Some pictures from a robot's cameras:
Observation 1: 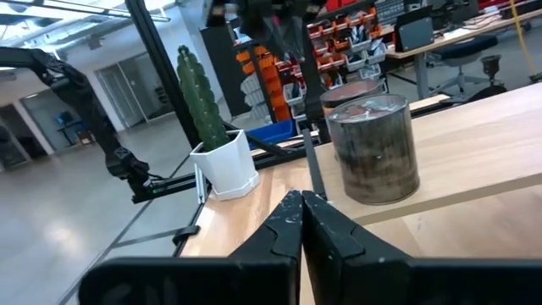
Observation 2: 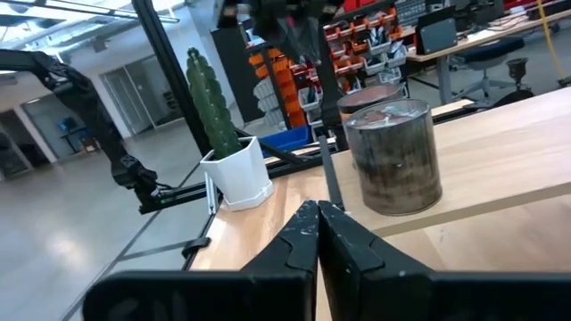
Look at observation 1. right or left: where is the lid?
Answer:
right
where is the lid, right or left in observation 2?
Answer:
right
